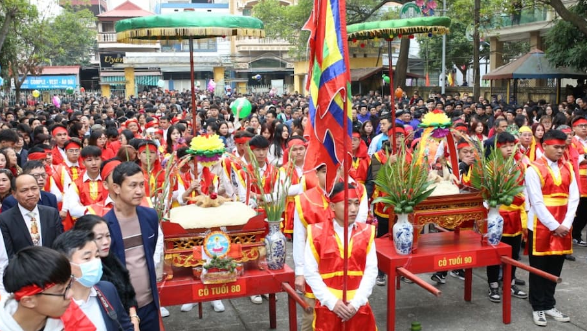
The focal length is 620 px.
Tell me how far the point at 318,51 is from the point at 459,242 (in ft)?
9.17

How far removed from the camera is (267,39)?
43.8 meters

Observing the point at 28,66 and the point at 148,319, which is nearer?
the point at 148,319

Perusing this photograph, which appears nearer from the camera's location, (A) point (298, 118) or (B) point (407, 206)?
(B) point (407, 206)

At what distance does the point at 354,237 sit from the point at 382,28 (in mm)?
3217

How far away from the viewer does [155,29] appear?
5788 mm

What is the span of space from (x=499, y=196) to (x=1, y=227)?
4.11 metres

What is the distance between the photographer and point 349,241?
415 centimetres

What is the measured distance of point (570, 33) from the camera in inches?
655

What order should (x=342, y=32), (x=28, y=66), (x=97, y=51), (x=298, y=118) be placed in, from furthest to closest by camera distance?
(x=97, y=51)
(x=28, y=66)
(x=298, y=118)
(x=342, y=32)

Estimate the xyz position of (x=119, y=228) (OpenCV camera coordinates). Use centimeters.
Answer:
(-111, 40, 391)

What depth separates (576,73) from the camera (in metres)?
17.7

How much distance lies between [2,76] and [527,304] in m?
22.0

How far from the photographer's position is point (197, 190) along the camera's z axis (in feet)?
19.0

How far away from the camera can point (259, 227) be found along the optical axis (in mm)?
4910

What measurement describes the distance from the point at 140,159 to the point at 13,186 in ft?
7.36

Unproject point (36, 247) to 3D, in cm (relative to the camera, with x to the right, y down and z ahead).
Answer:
(-110, 35, 263)

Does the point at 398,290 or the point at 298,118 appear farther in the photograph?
the point at 298,118

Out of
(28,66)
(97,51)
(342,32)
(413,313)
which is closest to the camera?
(342,32)

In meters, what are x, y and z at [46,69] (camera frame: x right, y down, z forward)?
(-17.01, -6.61, 42.40)

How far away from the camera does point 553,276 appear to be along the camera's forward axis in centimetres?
468

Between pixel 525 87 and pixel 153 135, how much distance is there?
17.2m

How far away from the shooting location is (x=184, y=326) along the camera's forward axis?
5.67m
